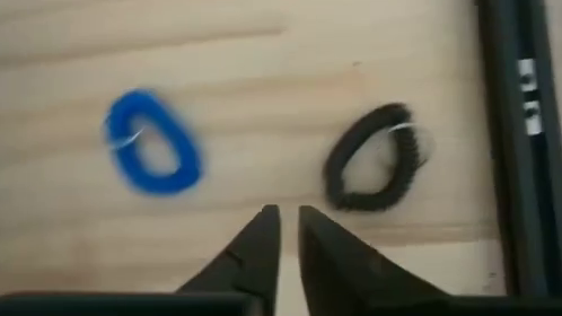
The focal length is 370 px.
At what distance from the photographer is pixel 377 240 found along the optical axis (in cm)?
18.1

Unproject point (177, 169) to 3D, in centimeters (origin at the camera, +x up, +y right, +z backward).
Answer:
(-0.6, -5.4, -18.7)

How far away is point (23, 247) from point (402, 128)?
214mm

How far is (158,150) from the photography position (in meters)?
0.190

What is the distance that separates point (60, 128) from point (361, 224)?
0.170 metres

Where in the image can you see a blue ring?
[151,157]

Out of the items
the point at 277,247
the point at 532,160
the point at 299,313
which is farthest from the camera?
the point at 299,313

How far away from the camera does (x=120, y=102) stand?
0.189m

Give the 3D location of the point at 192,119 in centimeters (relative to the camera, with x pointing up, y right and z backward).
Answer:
(2.0, -4.7, -19.0)

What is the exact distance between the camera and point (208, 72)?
18.9cm

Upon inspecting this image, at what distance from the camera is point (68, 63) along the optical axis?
0.643 feet

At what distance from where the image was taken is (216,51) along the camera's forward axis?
189 millimetres

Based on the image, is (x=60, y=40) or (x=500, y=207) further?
(x=60, y=40)

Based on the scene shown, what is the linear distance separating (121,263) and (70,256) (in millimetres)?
30

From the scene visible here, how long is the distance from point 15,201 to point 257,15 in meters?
0.170

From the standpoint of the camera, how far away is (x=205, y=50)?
0.190 meters

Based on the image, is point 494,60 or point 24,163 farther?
point 24,163

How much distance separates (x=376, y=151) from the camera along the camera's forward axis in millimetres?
180

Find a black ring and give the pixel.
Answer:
(377,159)
